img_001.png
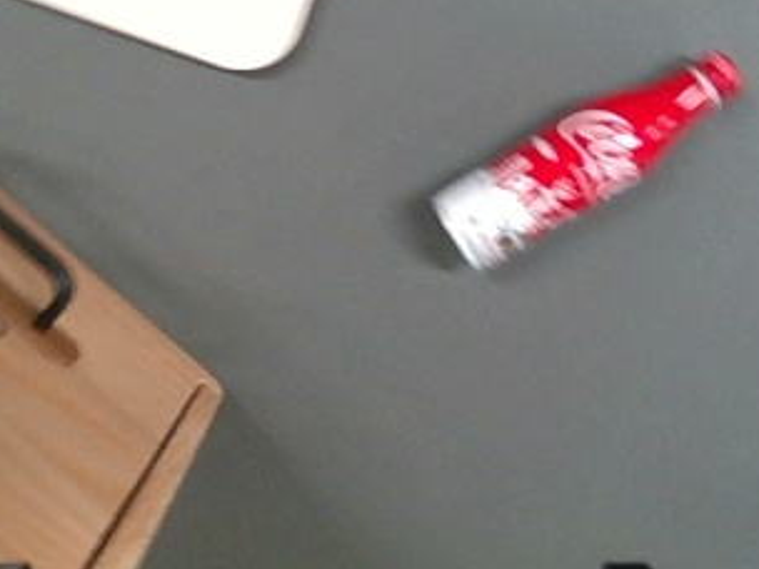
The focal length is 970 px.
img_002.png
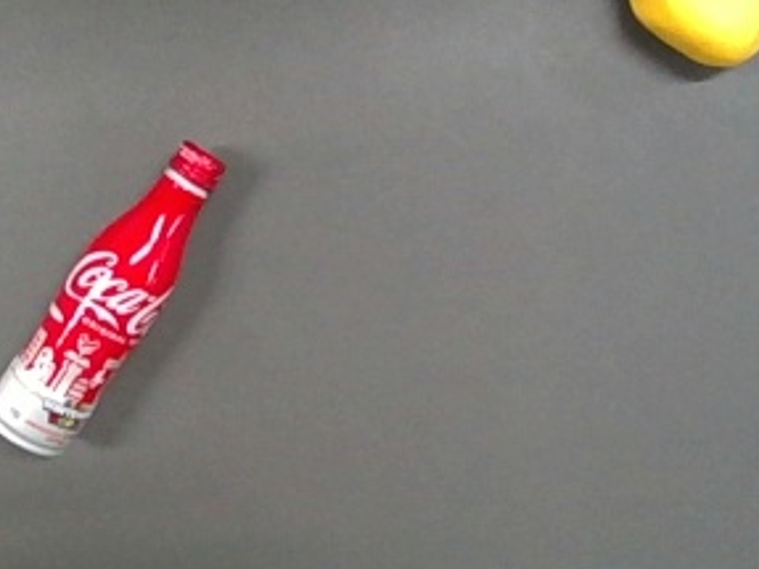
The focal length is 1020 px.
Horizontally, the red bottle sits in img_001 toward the right.
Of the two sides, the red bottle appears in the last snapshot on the left.
